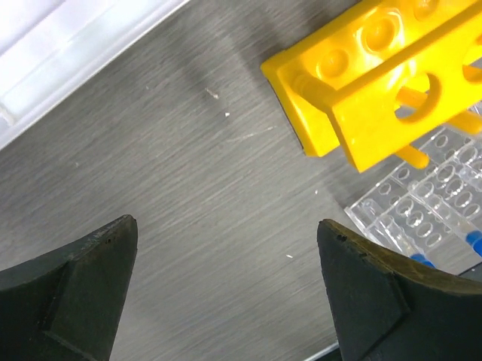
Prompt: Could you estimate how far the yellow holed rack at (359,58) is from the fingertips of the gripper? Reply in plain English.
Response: Straight-line range from the fingertips to the yellow holed rack at (359,58): 13.5 cm.

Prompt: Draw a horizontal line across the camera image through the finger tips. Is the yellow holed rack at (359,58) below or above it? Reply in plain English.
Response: In the camera image, the yellow holed rack at (359,58) is above the finger tips.

